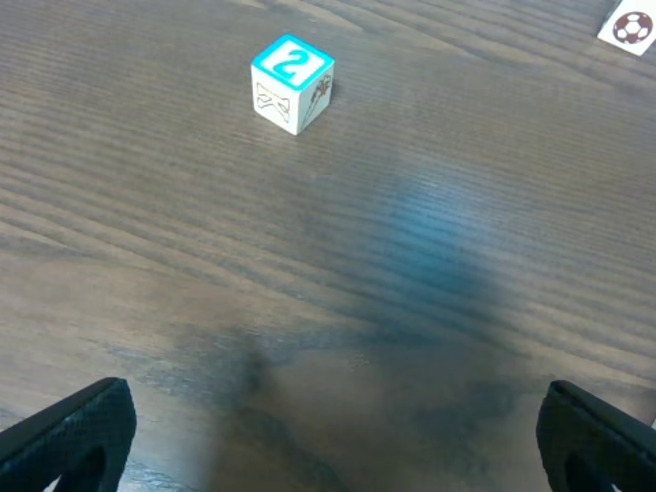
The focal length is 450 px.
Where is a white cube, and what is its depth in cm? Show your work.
Location: (291, 69)
Endpoints: (253, 60), (327, 105)
Span in pixels = sqrt((327 - 253)**2 + (105 - 60)**2) = 87 px
Actual span ~ 4.3 cm
Distance = focal length * actual span / span in pixels = 450 * 4.3 / 87 = 22.2 cm
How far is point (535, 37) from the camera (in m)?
0.285
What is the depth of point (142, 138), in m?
0.219
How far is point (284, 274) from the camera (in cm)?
19.4
